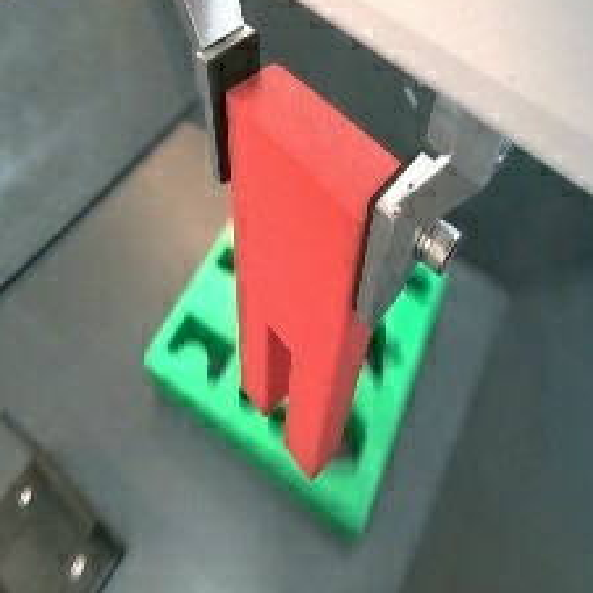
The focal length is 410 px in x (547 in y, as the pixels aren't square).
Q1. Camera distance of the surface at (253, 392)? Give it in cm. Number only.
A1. 23.7

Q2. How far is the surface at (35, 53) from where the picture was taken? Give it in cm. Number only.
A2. 51.1

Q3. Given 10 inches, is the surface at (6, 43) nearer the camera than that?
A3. no

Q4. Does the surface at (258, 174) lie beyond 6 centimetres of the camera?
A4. yes

